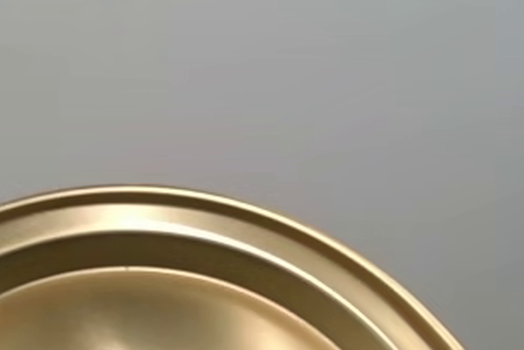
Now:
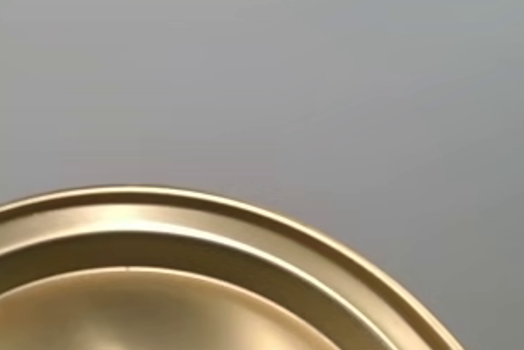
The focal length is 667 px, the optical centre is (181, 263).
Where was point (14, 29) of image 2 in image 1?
[1, 62]
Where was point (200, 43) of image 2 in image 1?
[195, 76]
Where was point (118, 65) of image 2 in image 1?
[110, 99]
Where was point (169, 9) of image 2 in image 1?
[163, 41]
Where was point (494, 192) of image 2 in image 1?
[498, 226]
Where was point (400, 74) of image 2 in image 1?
[401, 107]
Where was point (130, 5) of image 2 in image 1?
[123, 37]
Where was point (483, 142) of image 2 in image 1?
[487, 176]
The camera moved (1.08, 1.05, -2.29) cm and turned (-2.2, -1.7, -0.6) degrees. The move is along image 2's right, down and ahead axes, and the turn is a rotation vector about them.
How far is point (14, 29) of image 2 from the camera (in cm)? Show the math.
In image 1: (1, 62)
Lens distortion: small
Without the rotation = (1, 62) rotated by (2.2, 1.7, 0.6) degrees = (22, 34)
Shift in x = 22 − 14 = 8 px, too small to triangulate
Estimated depth ≈ 44.5 cm
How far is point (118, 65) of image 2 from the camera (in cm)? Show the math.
In image 1: (110, 99)
Lens distortion: small
Without the rotation = (110, 99) rotated by (2.2, 1.7, 0.6) degrees = (131, 71)
Shift in x = 131 − 118 = 13 px
Pixels from centre = 131 − 181 = -50 px
Depth = (focal length × move right − pixels from centre × move ahead) / shift = (667 × 1.08 − (-50) × (-2.29)) / 13 = (720.36 − 114.5) / 13 = 605.86 / 13 = 46.6 cm
